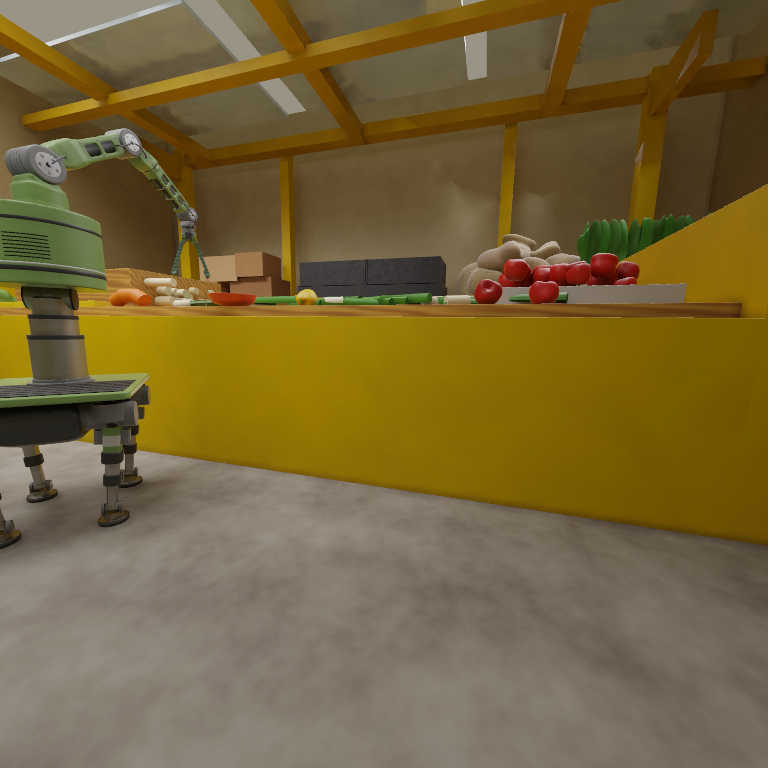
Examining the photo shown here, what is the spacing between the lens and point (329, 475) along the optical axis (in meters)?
1.697

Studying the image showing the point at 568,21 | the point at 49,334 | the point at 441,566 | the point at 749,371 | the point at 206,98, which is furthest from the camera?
the point at 206,98

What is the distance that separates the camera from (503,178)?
4190 mm

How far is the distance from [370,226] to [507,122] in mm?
2121

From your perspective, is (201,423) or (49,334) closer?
(49,334)

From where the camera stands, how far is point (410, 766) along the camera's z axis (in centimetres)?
58.6

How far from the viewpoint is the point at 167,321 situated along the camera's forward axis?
6.068 ft

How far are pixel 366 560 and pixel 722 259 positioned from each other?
1.782 m

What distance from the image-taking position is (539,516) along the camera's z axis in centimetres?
138.7

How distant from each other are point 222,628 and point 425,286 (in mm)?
3743

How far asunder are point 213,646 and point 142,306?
206.4cm

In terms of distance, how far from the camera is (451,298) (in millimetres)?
1823

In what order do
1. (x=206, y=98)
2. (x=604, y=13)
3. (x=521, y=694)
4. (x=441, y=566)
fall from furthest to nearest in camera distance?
(x=206, y=98) → (x=604, y=13) → (x=441, y=566) → (x=521, y=694)

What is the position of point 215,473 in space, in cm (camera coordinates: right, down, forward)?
(-86.8, 46.1, 174.9)

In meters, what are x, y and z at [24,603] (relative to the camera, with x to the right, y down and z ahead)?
(-0.970, 0.592, 0.916)

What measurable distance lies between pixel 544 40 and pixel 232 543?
4.793 metres

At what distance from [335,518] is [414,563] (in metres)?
0.389

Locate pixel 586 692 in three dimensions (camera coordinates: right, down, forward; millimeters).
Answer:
(424, 645, 711)

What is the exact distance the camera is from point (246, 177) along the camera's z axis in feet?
18.321

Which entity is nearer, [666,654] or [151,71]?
[666,654]

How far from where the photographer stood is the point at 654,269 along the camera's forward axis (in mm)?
1909

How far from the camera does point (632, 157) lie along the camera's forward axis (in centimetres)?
408.9

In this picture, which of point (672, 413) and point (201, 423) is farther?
point (201, 423)
